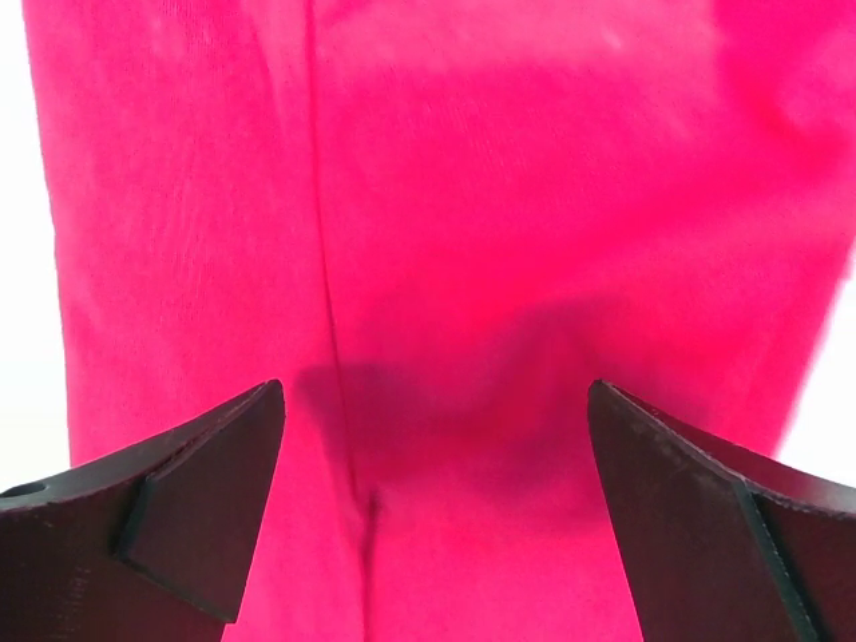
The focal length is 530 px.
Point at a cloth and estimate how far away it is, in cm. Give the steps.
Location: (440, 174)
Edges: (63, 321), (824, 321)
Apparent size = 824 − 63 = 761 px
Physical size ≈ 23.6 cm
Distance = focal length × physical size / apparent size = 530 × 23.6 / 761 = 16.4 cm
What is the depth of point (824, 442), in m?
0.167
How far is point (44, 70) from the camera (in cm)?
15.1
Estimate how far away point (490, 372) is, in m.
0.165
